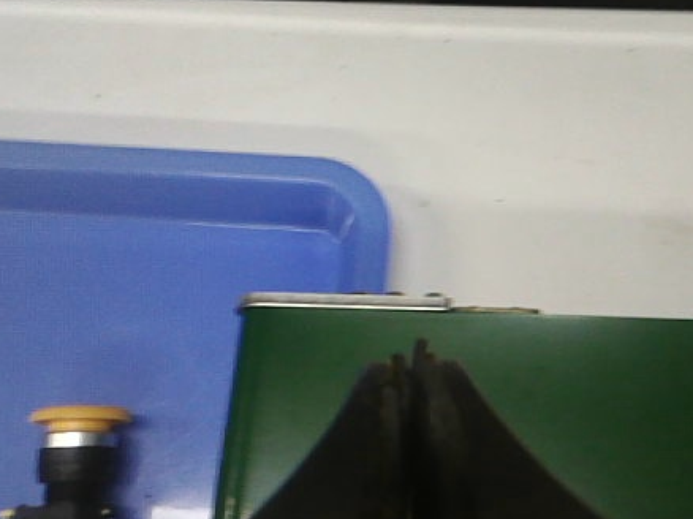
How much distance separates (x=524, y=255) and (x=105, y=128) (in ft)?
0.71

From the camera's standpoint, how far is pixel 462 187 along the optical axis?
0.37 metres

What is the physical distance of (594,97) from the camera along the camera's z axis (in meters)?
0.39

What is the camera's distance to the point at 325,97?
1.303 ft

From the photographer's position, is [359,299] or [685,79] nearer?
[359,299]

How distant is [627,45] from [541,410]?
22.2 cm

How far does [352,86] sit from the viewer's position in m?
0.40

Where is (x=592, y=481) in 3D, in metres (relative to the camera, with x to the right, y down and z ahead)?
(0.084, 0.076, 0.262)

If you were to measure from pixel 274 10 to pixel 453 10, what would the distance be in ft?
0.32

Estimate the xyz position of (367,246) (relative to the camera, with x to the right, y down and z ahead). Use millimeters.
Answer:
(9, -6, 335)

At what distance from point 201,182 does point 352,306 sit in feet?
0.36

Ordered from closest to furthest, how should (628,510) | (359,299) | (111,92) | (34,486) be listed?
(628,510) → (359,299) → (34,486) → (111,92)

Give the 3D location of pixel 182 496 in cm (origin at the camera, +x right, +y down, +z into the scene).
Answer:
(-6.7, 9.8, 33.4)

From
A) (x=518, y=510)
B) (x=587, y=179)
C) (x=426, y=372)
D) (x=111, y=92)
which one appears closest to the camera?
(x=518, y=510)

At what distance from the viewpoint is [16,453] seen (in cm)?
34.7

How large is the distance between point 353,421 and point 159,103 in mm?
332

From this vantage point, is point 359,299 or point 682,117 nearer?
point 359,299

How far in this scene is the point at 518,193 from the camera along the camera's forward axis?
0.37 metres

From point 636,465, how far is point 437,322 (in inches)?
3.31

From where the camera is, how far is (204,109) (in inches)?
15.66

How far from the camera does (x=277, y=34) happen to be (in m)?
0.41

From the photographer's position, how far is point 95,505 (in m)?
0.31

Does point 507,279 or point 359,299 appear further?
point 507,279
